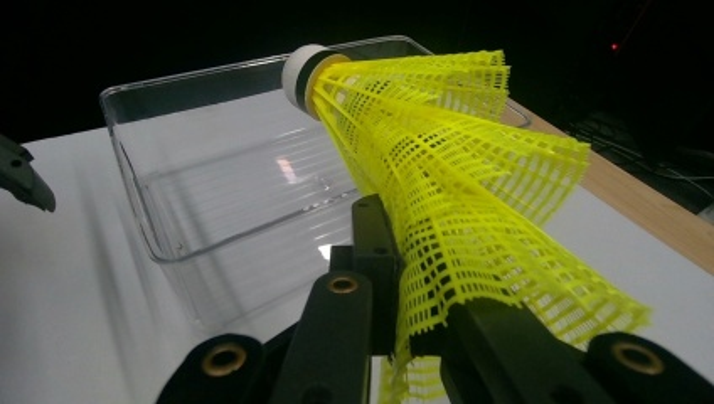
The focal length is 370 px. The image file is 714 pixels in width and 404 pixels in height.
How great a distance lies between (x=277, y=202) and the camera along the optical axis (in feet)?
0.949

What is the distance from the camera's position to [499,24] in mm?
1263

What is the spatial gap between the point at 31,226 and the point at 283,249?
0.176 m

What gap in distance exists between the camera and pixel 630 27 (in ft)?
4.973

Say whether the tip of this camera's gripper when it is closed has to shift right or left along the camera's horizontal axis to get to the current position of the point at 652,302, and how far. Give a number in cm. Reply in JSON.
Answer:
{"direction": "right", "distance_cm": 20.2}

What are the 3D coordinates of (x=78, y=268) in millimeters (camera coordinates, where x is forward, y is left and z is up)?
(234, 179, -43)

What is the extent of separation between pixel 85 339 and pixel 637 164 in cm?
192.4

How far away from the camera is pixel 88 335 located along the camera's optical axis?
206 millimetres

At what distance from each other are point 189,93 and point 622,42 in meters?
1.891

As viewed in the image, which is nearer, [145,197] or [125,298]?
[125,298]

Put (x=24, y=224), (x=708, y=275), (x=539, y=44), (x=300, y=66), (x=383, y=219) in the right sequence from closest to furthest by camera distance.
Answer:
(x=383, y=219) < (x=300, y=66) < (x=24, y=224) < (x=708, y=275) < (x=539, y=44)

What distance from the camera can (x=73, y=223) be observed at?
0.257 m

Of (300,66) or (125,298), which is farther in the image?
(125,298)

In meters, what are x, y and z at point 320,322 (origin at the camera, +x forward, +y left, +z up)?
(0.060, 0.006, -0.020)

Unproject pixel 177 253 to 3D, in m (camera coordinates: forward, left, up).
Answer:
(0.248, 0.121, -0.035)

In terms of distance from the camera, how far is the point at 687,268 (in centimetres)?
28.4

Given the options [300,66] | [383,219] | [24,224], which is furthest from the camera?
[24,224]

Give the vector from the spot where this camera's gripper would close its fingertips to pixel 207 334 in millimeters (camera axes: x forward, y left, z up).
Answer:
(102, 96, -71)

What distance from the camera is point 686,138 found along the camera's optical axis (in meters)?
1.379

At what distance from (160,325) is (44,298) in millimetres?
74

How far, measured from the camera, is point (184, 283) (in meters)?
0.176

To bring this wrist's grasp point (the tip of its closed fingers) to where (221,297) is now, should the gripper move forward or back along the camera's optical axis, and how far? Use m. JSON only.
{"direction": "forward", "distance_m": 0.115}

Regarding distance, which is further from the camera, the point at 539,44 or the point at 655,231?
the point at 539,44

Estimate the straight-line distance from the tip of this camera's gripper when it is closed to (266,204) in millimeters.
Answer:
191

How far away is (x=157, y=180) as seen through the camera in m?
0.292

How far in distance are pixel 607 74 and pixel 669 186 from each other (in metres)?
0.552

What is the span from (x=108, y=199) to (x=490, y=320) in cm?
30.0
